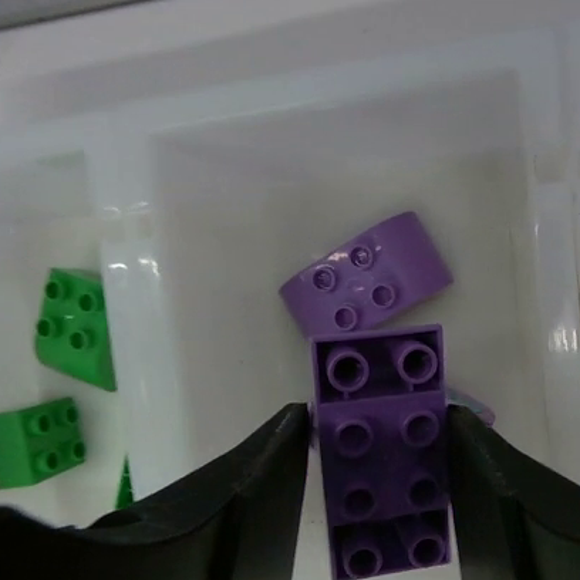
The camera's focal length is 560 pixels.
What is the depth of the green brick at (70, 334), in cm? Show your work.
Actual span ≈ 4.5 cm
Opposite edges: (62, 269), (76, 377)
Apparent span = √((76 - 62)² + (377 - 269)²) = 109 px
Distance = focal length × actual span / apparent span = 560 × 4.5 / 109 = 23.1 cm
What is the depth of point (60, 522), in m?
0.259
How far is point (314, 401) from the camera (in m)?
0.133
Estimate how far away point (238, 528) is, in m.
0.083
